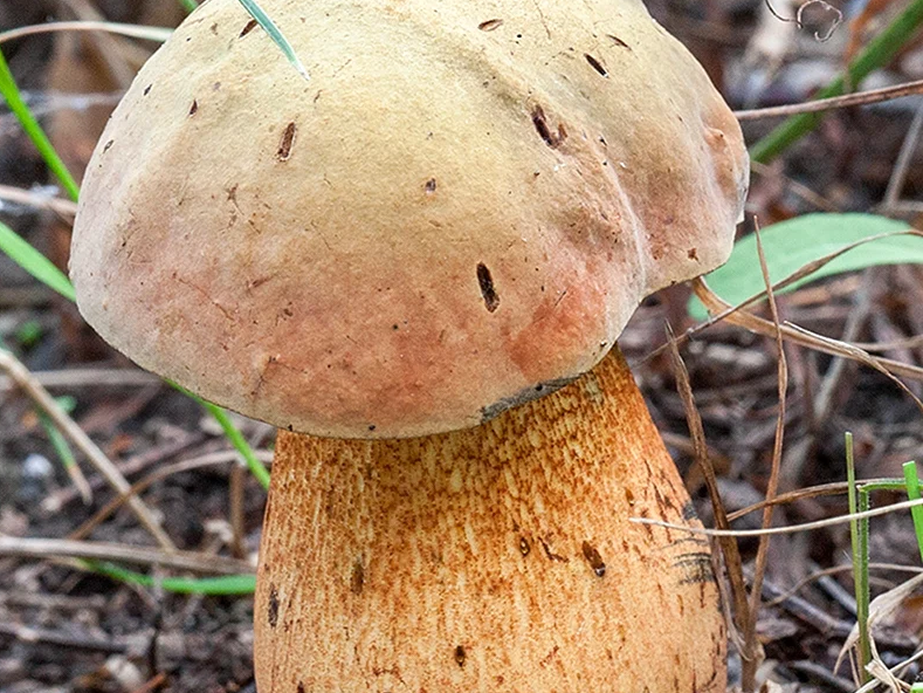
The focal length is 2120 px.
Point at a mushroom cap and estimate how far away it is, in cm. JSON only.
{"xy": [401, 183], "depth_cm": 24.5}
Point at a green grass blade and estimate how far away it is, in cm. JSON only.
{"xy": [179, 583], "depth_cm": 34.6}
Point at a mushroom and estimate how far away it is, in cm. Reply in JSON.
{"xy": [438, 383], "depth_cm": 24.5}
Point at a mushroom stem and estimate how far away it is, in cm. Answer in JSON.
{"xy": [484, 646], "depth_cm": 27.1}
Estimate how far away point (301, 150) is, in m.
0.248
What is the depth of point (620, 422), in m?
0.284
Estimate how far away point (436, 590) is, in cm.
27.2
